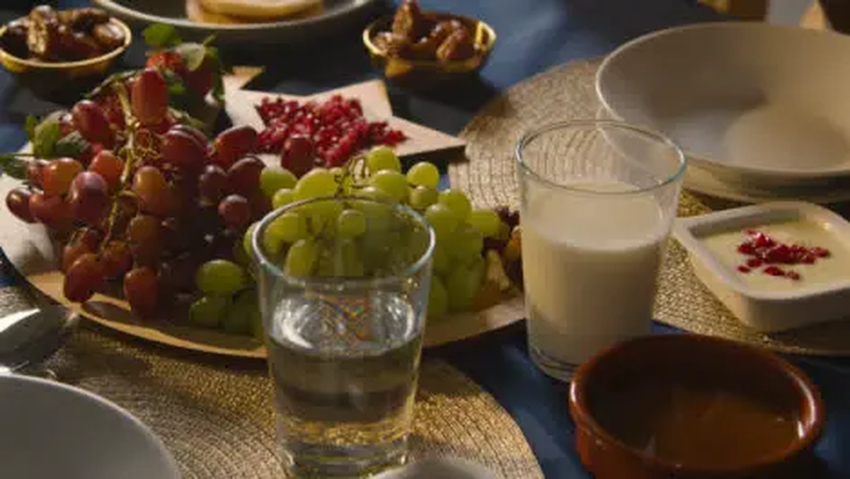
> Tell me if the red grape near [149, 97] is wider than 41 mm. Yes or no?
No.
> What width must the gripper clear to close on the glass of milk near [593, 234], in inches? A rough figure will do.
3 in.
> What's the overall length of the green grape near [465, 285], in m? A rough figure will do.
0.03 m.
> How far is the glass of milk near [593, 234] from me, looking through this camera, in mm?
865 mm.
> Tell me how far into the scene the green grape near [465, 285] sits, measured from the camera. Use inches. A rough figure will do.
36 in.
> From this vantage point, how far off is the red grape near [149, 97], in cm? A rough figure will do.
96 cm.
